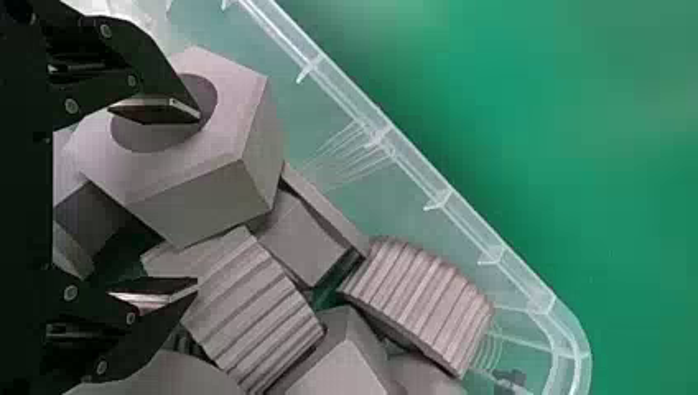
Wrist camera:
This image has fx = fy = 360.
The estimated depth of the hex nut located at [223, 173] from the camera is fifteen centimetres.
The image puts point [614, 231] at a depth of forty-six centimetres.
From the lens, point [259, 199] is about seventeen centimetres away.
The z-distance from the camera to point [466, 145] is thirty-nine centimetres.
Seen from the camera, point [455, 264] lies at a depth of twenty-two centimetres.
